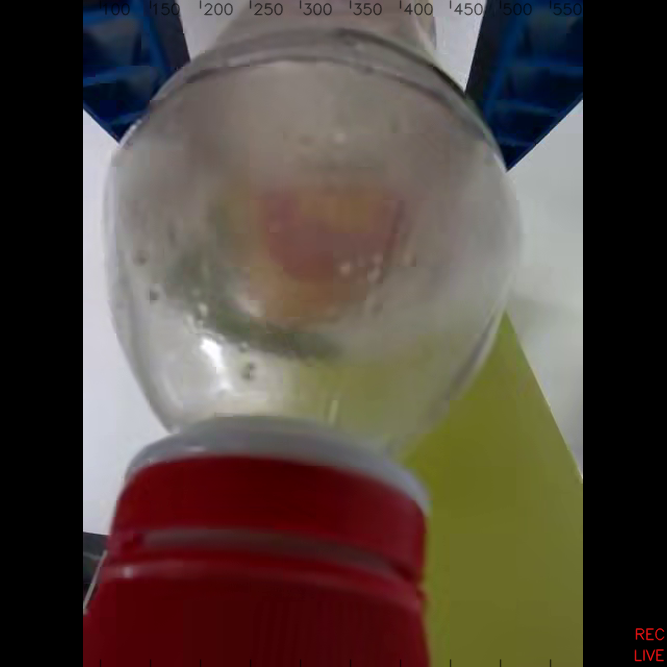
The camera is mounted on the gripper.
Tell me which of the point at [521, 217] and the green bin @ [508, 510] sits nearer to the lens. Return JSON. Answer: {"result": "green bin @ [508, 510]"}
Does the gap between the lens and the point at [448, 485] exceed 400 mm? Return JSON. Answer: {"result": false}
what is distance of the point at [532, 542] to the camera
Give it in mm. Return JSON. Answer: {"result_mm": 146}
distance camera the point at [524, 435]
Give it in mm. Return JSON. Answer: {"result_mm": 186}
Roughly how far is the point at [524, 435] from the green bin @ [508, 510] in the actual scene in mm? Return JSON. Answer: {"result_mm": 44}
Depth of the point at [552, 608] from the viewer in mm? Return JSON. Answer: {"result_mm": 130}
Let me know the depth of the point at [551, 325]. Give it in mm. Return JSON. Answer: {"result_mm": 282}
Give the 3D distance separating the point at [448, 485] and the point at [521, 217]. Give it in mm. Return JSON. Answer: {"result_mm": 150}
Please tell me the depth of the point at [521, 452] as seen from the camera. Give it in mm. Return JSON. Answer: {"result_mm": 176}
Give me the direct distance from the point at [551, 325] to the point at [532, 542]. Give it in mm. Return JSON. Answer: {"result_mm": 176}
